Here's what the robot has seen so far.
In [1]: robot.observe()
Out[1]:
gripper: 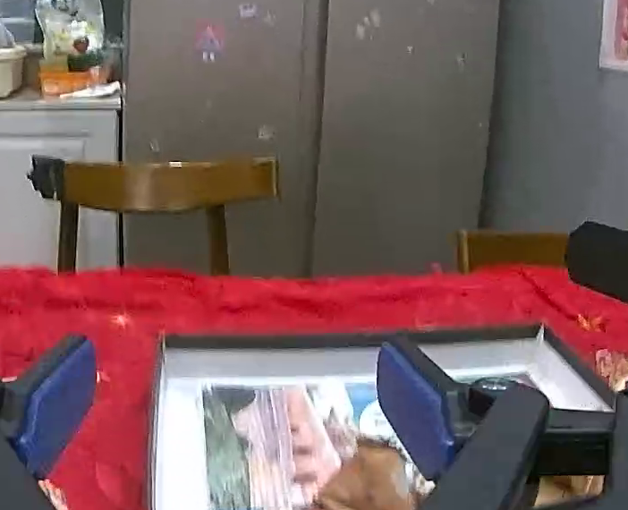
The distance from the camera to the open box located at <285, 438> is 44.1 cm.
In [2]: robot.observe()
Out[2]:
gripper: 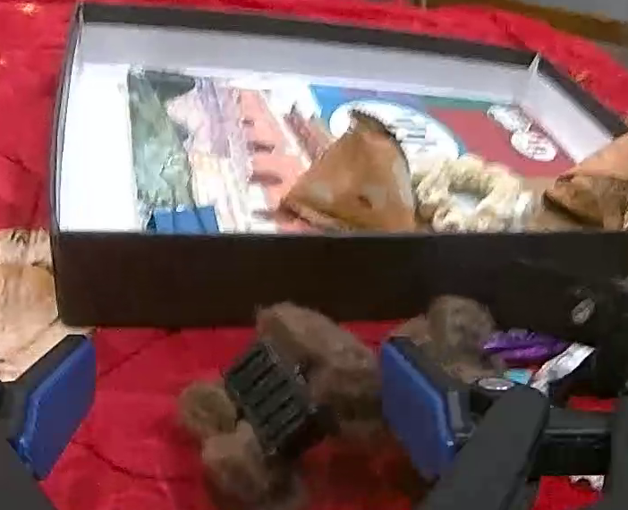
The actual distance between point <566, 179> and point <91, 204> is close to 22.9 cm.
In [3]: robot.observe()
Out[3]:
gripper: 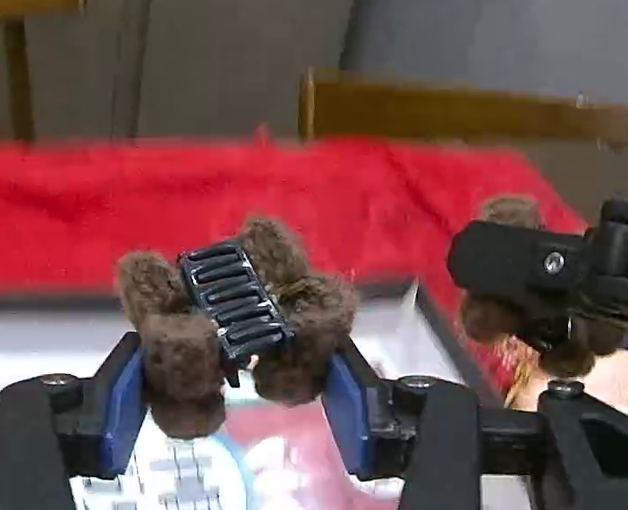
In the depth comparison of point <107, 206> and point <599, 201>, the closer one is point <107, 206>.
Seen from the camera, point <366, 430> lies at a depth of 10.8 cm.
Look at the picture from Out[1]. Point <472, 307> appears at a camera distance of 67.0 cm.
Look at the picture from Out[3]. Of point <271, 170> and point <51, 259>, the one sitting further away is point <271, 170>.
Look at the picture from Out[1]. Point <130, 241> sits 156.4 cm from the camera.
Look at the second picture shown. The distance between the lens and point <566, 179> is 32.5 cm.
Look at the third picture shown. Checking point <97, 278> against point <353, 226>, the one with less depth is point <97, 278>.
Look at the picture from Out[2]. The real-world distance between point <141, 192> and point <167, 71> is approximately 12.0 cm.
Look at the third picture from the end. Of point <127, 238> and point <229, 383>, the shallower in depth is point <229, 383>.
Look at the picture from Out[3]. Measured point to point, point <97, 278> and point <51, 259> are 3.0 cm apart.
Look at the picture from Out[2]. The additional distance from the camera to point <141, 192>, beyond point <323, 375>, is 10.8 cm.
